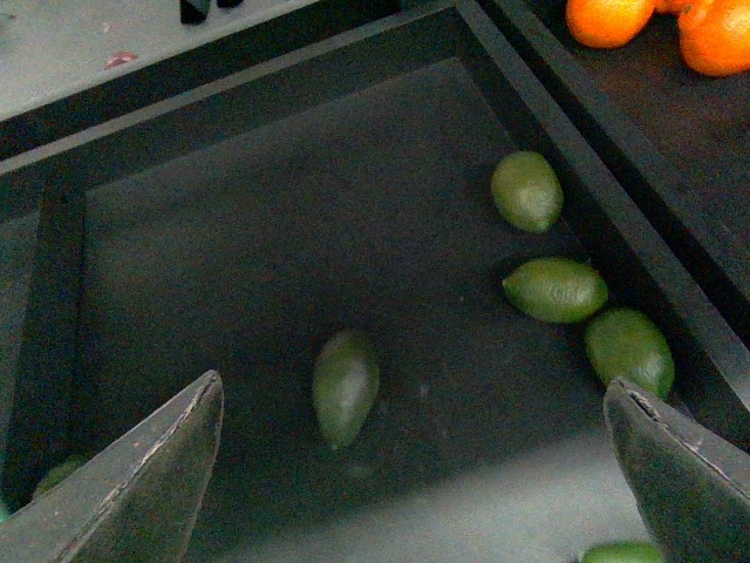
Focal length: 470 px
**What distance separates the avocado from the camera? [inches] Number only.**
17.0

**Quick one: is the avocado under 5 inches wide? Reply YES or NO.**
YES

